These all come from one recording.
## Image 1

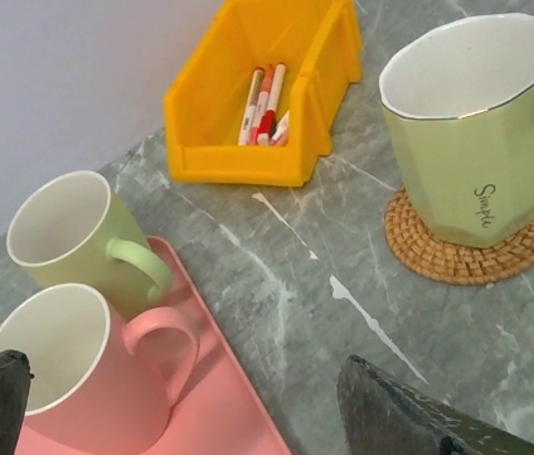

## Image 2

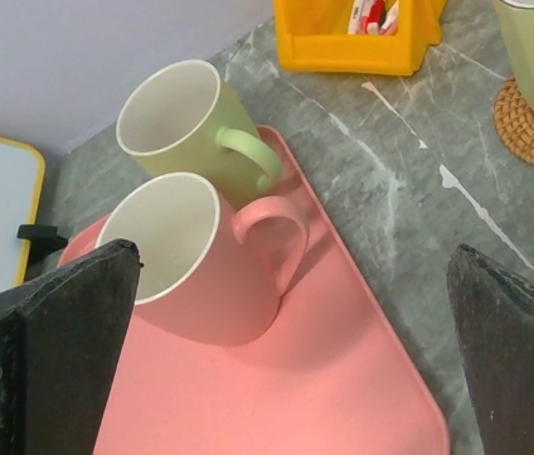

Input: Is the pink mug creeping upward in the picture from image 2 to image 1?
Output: no
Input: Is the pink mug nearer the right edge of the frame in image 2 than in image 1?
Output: yes
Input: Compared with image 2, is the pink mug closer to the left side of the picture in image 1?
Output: yes
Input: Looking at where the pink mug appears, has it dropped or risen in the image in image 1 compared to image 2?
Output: dropped
